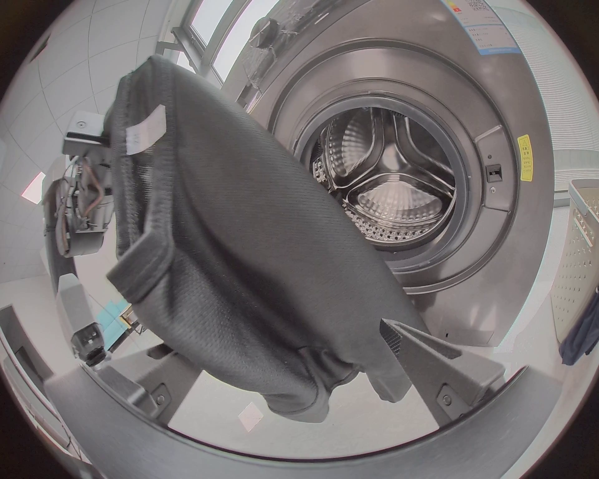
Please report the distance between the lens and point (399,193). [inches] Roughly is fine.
18 inches.
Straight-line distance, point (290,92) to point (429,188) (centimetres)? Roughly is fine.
45 centimetres.
